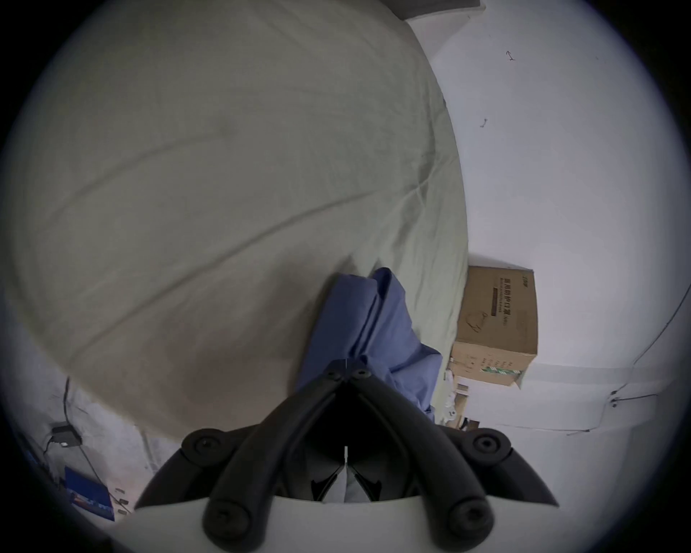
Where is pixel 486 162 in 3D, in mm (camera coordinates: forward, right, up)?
(767, 709, 577)

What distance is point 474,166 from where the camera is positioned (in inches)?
32.28

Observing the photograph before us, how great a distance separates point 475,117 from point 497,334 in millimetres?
1099

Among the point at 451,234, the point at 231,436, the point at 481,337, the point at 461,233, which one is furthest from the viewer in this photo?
the point at 481,337

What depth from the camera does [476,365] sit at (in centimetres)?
101.9

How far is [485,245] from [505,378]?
0.883 meters

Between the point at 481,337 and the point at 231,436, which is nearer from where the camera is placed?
the point at 231,436

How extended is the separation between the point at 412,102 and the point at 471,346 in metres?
1.097

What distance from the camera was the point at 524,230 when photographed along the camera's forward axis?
2.888 feet

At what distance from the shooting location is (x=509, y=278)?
1.072 meters

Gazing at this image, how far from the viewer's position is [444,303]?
0.548 meters

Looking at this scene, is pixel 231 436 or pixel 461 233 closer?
pixel 231 436

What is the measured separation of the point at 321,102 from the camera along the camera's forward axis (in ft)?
0.413

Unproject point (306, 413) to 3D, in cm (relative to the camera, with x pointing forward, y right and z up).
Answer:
(6.3, -1.4, -4.9)

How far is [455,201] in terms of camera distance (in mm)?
573

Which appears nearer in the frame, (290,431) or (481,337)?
(290,431)

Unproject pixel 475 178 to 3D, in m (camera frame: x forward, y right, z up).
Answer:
(0.865, 0.685, 0.523)

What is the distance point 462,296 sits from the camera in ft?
3.567

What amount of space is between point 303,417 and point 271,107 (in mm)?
166

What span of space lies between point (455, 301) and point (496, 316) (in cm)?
46.9

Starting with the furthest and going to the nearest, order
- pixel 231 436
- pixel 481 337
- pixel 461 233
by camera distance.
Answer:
pixel 481 337 > pixel 461 233 > pixel 231 436

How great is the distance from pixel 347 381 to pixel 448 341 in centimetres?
88.5

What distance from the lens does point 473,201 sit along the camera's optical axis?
96.7 cm
